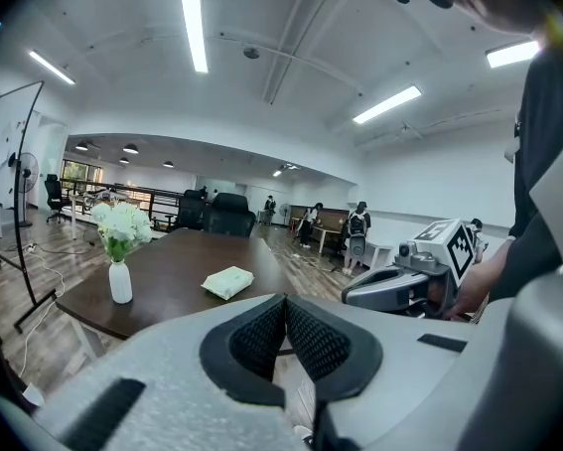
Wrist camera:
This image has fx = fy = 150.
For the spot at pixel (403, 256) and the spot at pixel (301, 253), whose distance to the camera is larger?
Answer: The spot at pixel (301, 253).
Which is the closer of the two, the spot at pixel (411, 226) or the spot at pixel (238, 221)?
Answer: The spot at pixel (238, 221).
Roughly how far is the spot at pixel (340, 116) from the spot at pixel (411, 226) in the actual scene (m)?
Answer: ~2.86 meters.
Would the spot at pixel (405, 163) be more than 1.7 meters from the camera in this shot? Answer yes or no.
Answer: Yes.
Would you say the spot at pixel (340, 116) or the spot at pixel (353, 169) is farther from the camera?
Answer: The spot at pixel (353, 169).
